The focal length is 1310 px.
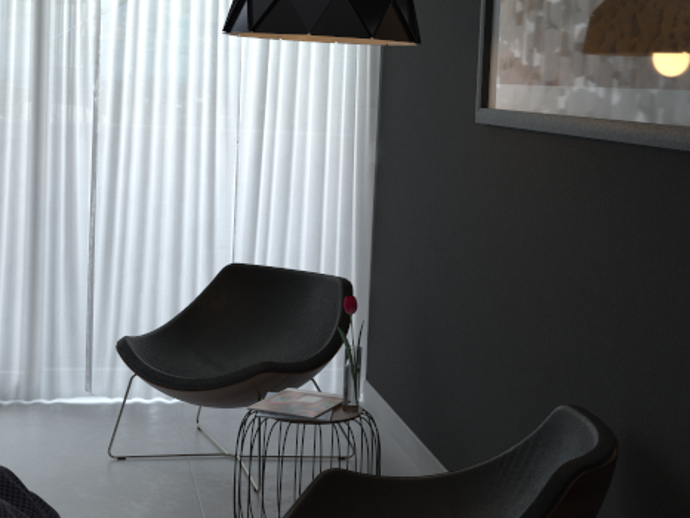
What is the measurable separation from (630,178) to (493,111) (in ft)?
3.35

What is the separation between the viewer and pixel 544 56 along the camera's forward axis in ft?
12.1

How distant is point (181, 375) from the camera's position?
5.00 metres

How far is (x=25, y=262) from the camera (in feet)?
18.7

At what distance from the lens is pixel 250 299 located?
5.32 meters

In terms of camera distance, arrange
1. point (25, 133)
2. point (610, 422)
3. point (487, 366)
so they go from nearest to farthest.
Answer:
point (610, 422) < point (487, 366) < point (25, 133)

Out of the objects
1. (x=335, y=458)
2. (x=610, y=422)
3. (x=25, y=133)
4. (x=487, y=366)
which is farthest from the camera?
(x=25, y=133)

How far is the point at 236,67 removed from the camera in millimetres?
5705

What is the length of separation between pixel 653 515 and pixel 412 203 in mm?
2443

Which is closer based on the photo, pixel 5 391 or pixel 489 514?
pixel 489 514

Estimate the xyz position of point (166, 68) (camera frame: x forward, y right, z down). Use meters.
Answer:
(5.64, -0.77, -0.82)

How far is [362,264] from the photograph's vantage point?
19.5 feet

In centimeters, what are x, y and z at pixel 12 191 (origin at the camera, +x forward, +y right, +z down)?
(561, -140, -29)

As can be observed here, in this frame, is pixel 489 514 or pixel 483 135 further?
pixel 483 135

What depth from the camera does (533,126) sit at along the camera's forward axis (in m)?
3.69

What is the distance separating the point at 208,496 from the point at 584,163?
193cm

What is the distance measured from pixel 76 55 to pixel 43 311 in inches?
43.7

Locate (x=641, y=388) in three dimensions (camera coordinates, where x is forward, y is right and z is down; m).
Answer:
(3.02, 0.69, 0.30)

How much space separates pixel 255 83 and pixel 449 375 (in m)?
1.80

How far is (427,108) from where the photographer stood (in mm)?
5016

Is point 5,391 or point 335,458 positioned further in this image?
point 5,391

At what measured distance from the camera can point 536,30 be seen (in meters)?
3.76

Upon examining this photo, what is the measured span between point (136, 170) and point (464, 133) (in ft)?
5.87
